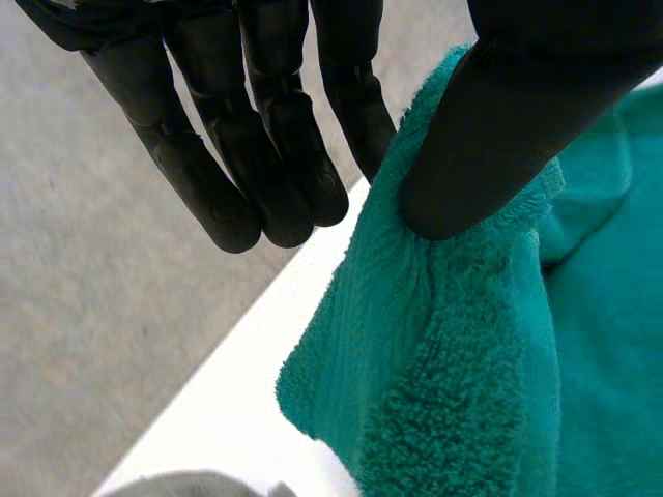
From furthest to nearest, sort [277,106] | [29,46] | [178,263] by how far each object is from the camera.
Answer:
1. [178,263]
2. [29,46]
3. [277,106]

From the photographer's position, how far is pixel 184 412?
0.57 m

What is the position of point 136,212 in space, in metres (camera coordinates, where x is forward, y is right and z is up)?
(0.551, -0.267, 0.053)

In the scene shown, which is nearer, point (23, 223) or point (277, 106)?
point (277, 106)

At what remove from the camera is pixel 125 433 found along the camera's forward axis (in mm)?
566

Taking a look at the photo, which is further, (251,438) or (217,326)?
(217,326)

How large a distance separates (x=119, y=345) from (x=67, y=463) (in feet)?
0.54

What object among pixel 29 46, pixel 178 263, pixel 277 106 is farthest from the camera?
pixel 178 263

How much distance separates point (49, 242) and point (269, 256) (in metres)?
0.31

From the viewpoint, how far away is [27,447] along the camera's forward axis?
0.51m

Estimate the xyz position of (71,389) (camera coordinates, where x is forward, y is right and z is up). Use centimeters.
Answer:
(52.2, -33.8, -17.9)

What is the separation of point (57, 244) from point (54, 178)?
8.1 centimetres

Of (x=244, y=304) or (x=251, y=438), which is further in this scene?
(x=244, y=304)

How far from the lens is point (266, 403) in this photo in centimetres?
51.5

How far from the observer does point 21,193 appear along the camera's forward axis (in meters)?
0.47

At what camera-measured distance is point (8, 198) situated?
1.538ft

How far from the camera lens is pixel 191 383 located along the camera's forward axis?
1.970ft

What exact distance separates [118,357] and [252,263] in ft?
0.76

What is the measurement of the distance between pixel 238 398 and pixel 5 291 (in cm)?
30.7

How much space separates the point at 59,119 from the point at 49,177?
71mm

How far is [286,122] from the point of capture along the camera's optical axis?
134mm

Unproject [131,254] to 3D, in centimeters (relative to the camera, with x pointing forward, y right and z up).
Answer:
(55.1, -27.4, -0.3)

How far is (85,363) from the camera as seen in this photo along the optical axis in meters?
0.53
